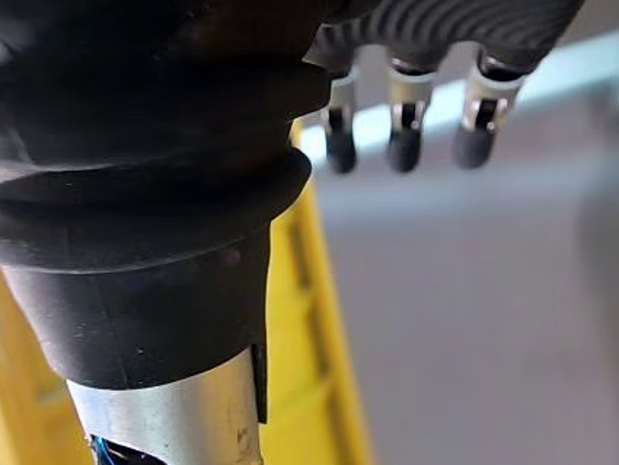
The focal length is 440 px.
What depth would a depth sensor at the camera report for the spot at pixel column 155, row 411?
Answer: ~8.2 centimeters
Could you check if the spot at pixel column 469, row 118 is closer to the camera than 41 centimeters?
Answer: Yep
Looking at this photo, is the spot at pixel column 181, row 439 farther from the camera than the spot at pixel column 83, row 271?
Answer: Yep
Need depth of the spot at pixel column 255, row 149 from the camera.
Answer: ~6.9 centimeters
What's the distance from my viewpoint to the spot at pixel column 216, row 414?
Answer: ~8.7 centimeters
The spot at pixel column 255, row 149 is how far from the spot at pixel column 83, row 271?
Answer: ~3.0 centimeters
